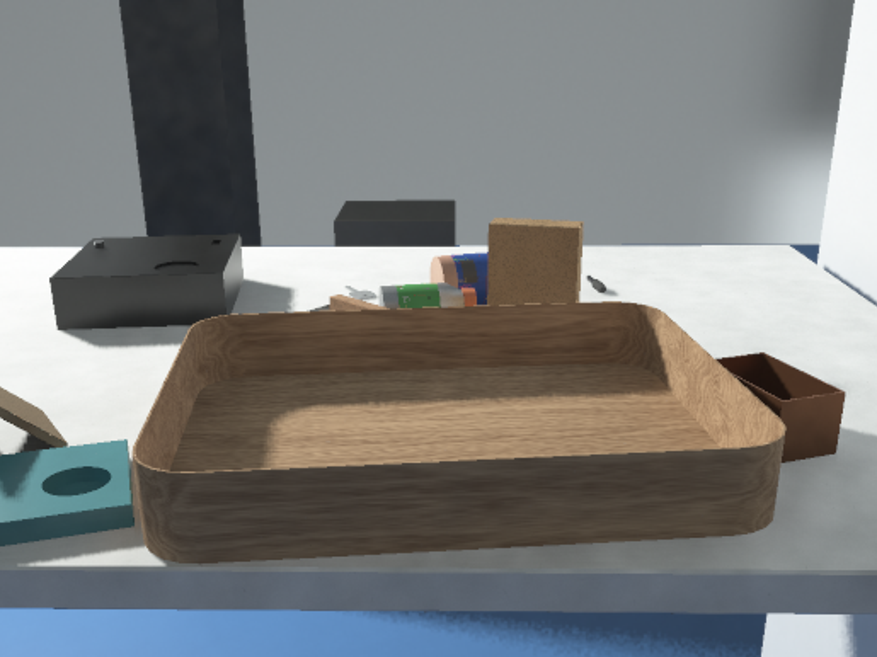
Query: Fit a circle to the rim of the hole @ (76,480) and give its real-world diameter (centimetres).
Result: About 4.4 cm
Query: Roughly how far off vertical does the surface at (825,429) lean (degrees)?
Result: About 0 deg
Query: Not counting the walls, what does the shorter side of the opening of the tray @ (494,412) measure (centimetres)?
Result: About 31.4 cm
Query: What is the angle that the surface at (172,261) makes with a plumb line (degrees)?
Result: About 88 deg
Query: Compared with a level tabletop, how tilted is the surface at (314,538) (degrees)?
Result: About 90 deg
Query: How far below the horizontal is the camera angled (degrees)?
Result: About 17 deg
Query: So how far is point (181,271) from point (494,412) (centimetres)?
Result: About 40.7 cm
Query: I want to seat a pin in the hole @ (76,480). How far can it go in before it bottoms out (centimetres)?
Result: About 1.1 cm
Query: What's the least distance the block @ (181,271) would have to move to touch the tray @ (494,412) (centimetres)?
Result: About 17.0 cm
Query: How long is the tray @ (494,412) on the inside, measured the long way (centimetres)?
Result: About 39.9 cm
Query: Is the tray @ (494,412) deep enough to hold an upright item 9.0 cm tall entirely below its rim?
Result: No
